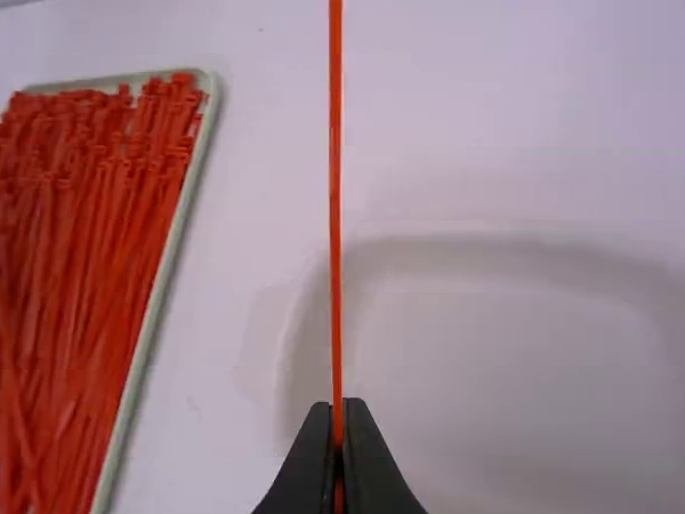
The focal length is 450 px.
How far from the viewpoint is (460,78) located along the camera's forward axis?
27.8cm

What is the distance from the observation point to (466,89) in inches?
10.82

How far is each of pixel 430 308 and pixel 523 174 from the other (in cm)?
9.0

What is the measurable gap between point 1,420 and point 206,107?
277mm

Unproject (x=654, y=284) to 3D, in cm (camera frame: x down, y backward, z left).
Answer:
(1.2, -19.2, -13.5)

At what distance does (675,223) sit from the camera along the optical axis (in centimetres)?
21.3

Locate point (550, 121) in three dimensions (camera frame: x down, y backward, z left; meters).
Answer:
(-0.075, -0.249, -0.116)

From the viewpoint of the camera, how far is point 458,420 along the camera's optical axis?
0.722 feet

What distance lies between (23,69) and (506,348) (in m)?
0.55

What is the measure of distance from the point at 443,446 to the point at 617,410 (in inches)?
3.13

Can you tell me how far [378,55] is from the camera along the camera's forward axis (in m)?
0.31

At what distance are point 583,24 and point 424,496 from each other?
0.900 feet

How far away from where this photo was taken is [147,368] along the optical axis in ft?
0.99

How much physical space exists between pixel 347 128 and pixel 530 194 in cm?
12.4

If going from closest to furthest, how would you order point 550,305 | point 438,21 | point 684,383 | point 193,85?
point 684,383 < point 550,305 < point 438,21 < point 193,85

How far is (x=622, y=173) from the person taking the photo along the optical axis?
0.23 metres

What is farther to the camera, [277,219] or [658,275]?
[277,219]

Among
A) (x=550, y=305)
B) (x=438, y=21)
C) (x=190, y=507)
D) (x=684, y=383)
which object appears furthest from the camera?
(x=438, y=21)

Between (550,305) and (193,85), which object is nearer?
(550,305)

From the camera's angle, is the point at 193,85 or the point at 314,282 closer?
the point at 314,282

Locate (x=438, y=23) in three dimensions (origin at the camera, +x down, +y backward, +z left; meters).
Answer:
(-0.155, -0.297, -0.064)

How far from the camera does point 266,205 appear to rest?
0.30 m

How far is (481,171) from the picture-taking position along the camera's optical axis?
25.6 cm
